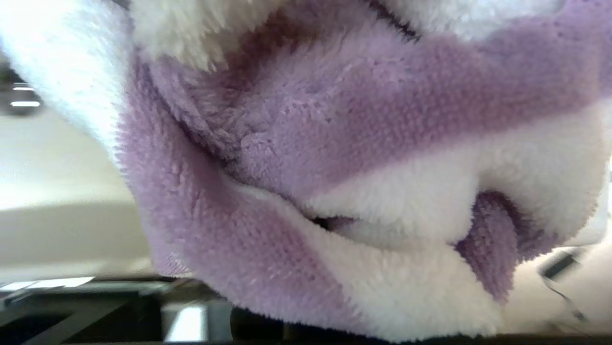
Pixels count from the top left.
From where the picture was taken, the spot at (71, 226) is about 16.8in away.
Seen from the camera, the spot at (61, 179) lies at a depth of 16.5in.
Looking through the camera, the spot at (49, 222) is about 17.0in away.
